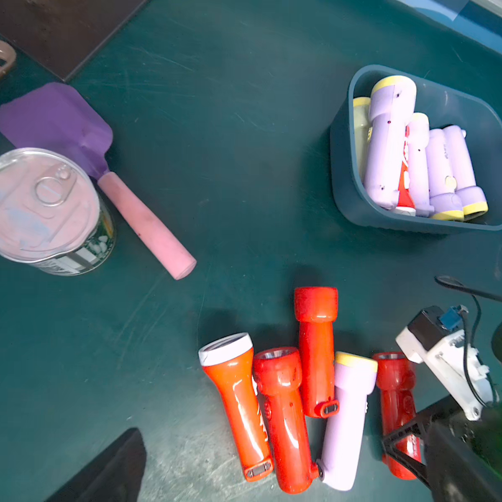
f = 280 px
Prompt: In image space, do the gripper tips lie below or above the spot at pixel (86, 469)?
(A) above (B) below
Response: A

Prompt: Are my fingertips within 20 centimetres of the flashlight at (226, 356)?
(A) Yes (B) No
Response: A

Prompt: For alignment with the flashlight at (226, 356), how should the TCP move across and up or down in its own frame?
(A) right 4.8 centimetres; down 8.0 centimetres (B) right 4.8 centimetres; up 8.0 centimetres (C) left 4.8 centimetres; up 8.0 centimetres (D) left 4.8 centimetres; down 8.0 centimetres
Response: D

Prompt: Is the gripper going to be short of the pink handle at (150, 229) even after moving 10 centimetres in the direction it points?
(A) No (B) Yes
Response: B

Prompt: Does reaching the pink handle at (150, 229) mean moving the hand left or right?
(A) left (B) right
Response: A

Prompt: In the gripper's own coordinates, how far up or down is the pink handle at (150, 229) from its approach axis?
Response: Up 0.5 centimetres.

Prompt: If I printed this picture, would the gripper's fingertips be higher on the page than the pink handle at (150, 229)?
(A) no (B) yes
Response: A

